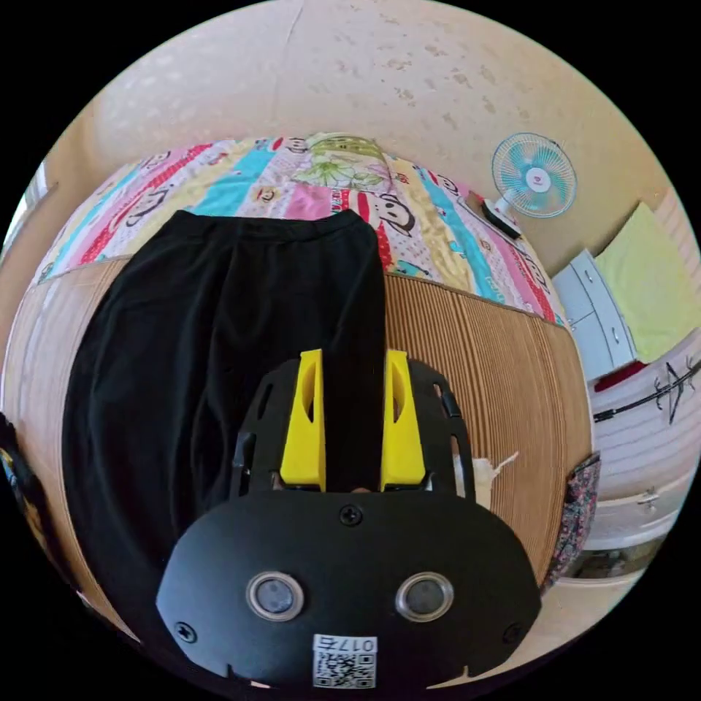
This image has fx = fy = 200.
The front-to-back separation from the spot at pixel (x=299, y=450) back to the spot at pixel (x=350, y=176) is 13 inches.
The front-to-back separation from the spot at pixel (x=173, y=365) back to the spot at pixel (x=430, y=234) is 9 inches.
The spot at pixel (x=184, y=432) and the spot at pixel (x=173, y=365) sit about 3 inches from each other.
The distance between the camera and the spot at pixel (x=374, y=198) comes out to 16 inches.
